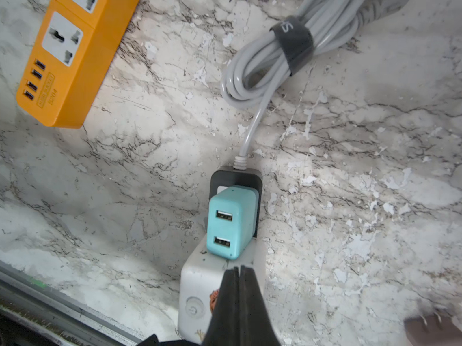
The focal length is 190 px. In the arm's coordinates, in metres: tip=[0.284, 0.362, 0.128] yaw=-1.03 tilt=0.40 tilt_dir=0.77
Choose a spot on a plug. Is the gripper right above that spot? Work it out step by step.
Plug: at (233, 206)
Spot straight below the gripper: (240, 245)
Error right in the picture ≈ -0.005 m
Error up in the picture ≈ 0.026 m
Picture right, in the arm's axes = (cos(yaw), sin(yaw)) = (cos(-1.03), sin(-1.03)) = (0.515, -0.857)
Picture up, in the arm's axes = (-sin(yaw), cos(yaw)) = (0.857, 0.515)
Move = error right * picture right + error up * picture up = -0.005 * (0.515, -0.857) + 0.026 * (0.857, 0.515) = (0.020, 0.018) m
Goal = tip + move = (0.284, 0.362) + (0.020, 0.018) = (0.304, 0.380) m
Distance to move = sqrt(0.020^2 + 0.018^2) = 0.027 m
Lined up (within 0.02 m)? 0.027 >= 0.02, so no
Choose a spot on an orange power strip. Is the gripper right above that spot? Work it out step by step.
Orange power strip: at (83, 28)
Spot straight below the gripper: (240, 245)
Error right in the picture ≈ -0.148 m
Error up in the picture ≈ 0.166 m
Picture right, in the arm's axes = (cos(yaw), sin(yaw)) = (cos(-1.03), sin(-1.03)) = (0.515, -0.857)
Picture up, in the arm's axes = (-sin(yaw), cos(yaw)) = (0.857, 0.515)
Move = error right * picture right + error up * picture up = -0.148 * (0.515, -0.857) + 0.166 * (0.857, 0.515) = (0.066, 0.212) m
Goal = tip + move = (0.284, 0.362) + (0.066, 0.212) = (0.350, 0.574) m
Distance to move = sqrt(0.066^2 + 0.212^2) = 0.222 m
Lined up (within 0.02 m)? 0.222 >= 0.02, so no
